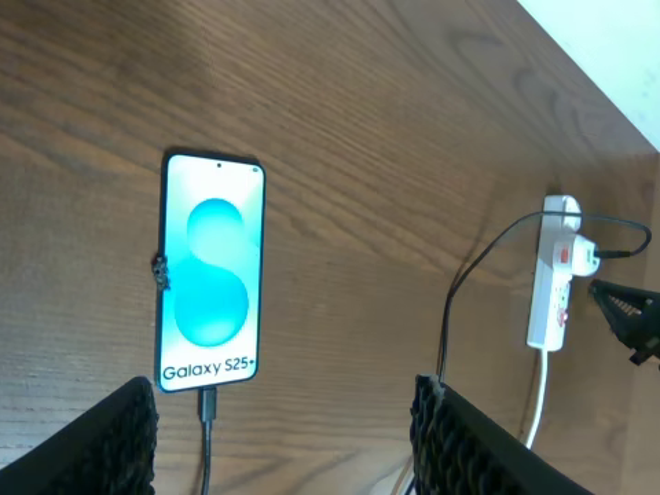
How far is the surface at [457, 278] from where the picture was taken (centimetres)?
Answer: Around 50.2 centimetres.
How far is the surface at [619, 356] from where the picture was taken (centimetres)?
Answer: Around 85.2 centimetres.
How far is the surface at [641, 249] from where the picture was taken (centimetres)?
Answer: Around 88.4 centimetres.
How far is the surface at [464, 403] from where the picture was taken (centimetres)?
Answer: Around 8.4 centimetres.
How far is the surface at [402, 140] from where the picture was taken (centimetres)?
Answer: Around 43.4 centimetres.
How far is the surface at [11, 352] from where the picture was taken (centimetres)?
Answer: Around 23.0 centimetres.
